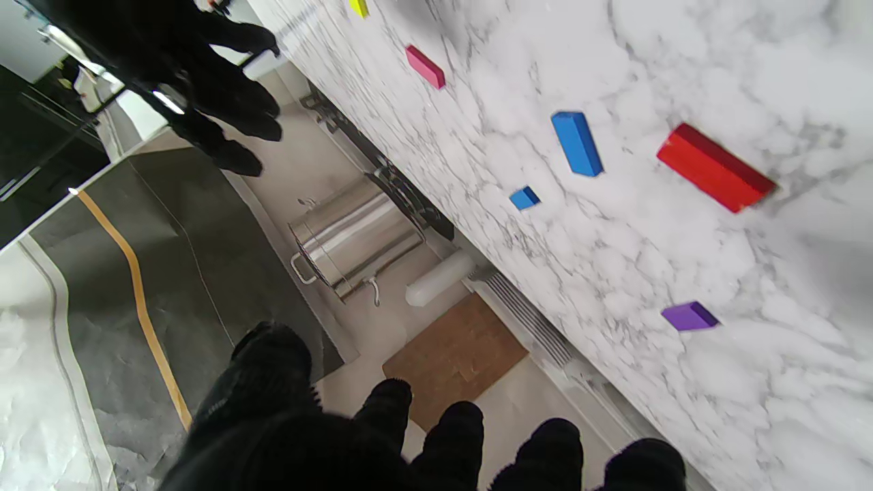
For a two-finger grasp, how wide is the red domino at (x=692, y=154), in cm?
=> roughly 1.8 cm
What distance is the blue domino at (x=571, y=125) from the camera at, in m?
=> roughly 0.211 m
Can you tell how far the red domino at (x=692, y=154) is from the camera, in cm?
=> roughly 15.7 cm
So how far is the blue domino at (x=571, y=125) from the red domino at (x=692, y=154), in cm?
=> roughly 7.0 cm
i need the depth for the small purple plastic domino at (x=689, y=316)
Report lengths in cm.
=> roughly 25.3 cm
